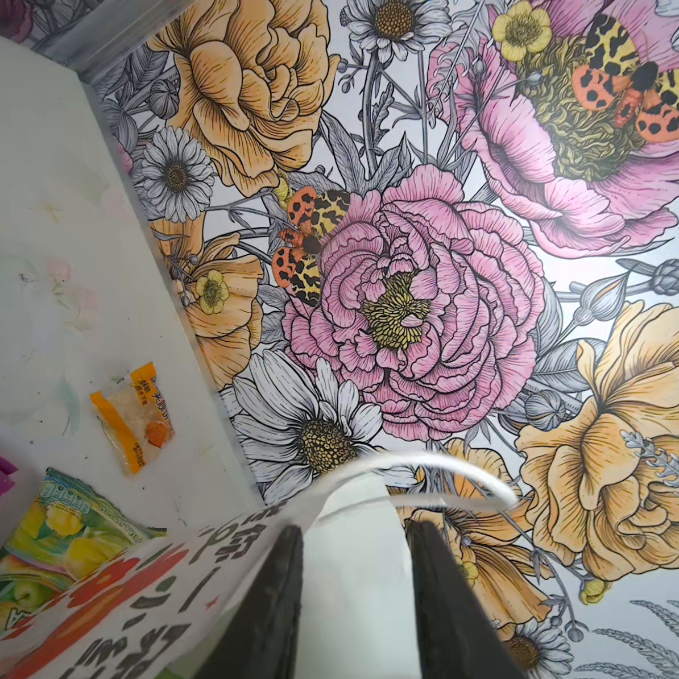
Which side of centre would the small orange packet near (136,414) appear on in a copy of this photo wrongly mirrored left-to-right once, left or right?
right

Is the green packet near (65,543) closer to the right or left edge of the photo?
left

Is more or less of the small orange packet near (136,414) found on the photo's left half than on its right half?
more

